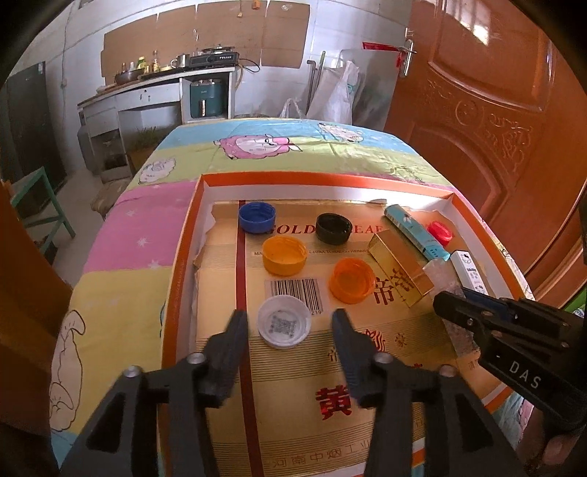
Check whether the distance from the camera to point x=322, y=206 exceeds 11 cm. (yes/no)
Yes

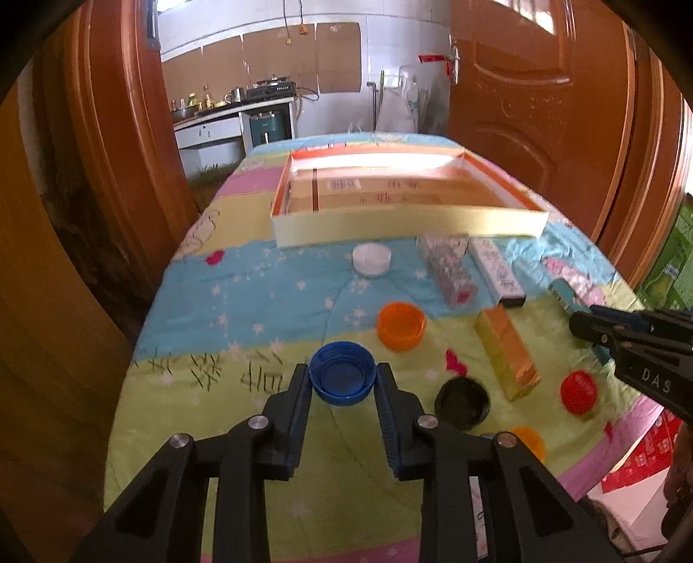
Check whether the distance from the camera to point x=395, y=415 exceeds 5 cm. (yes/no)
Yes

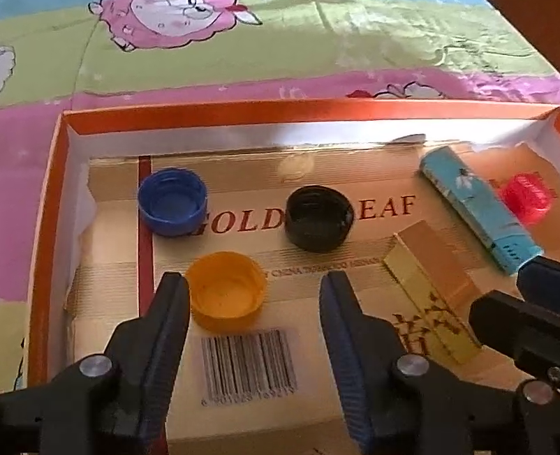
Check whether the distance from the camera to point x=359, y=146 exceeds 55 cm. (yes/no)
No

